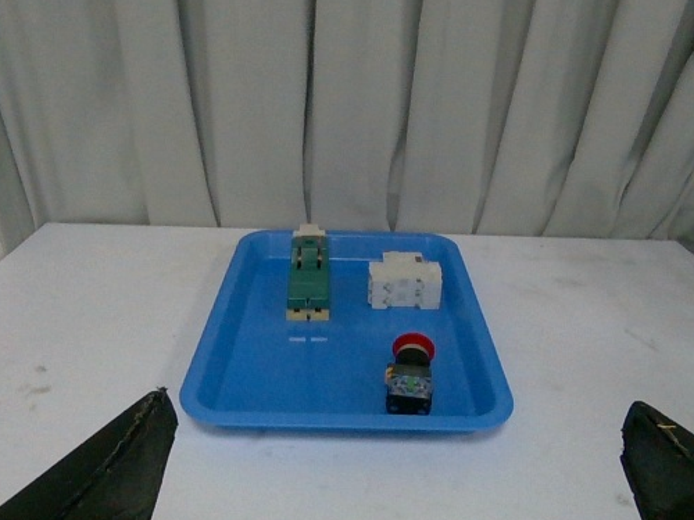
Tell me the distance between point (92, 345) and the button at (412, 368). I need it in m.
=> around 0.311m
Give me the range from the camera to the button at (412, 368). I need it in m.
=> around 0.456m
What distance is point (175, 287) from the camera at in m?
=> around 0.627m
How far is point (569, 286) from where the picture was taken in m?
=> around 0.651m
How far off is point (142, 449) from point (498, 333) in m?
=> around 0.518m
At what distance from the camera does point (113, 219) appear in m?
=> around 0.760m
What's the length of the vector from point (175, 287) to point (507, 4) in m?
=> around 0.481m
